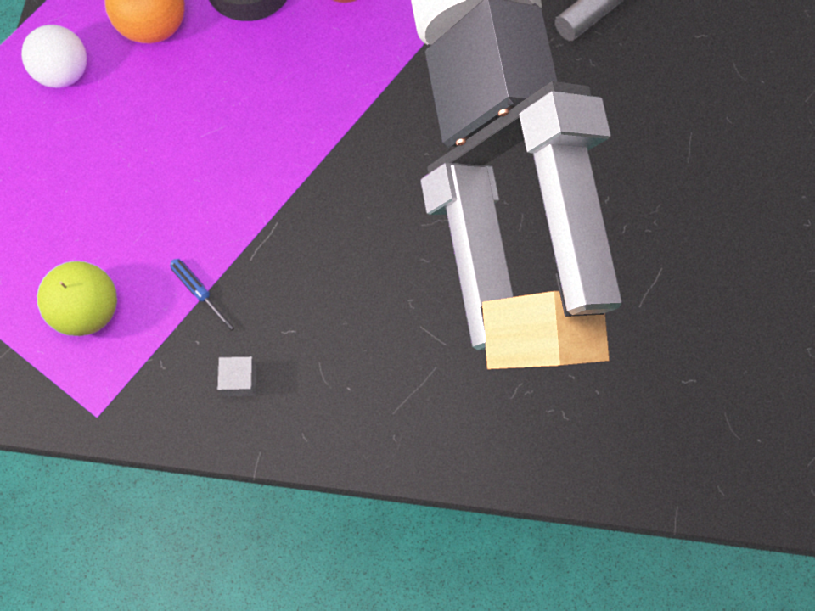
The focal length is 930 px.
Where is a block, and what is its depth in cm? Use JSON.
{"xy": [541, 333], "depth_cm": 41.3}
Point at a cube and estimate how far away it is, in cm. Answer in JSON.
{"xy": [237, 377], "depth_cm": 77.5}
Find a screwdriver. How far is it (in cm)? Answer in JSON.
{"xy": [194, 286], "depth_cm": 81.6}
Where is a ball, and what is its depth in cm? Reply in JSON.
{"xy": [54, 56], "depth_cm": 84.6}
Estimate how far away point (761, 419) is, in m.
0.789
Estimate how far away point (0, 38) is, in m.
1.910
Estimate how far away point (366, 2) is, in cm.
92.3
